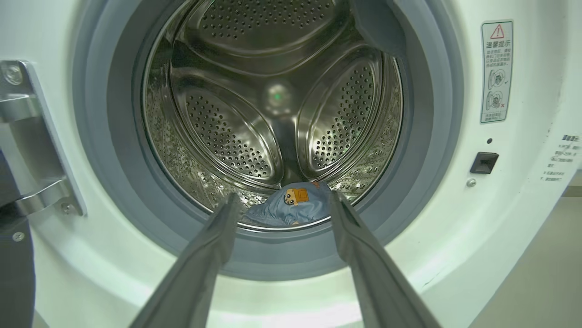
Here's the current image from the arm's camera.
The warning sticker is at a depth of 0.173 m.
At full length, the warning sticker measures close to 0.081 m.
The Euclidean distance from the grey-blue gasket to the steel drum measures 0.354 m.
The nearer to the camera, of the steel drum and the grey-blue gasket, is the grey-blue gasket.
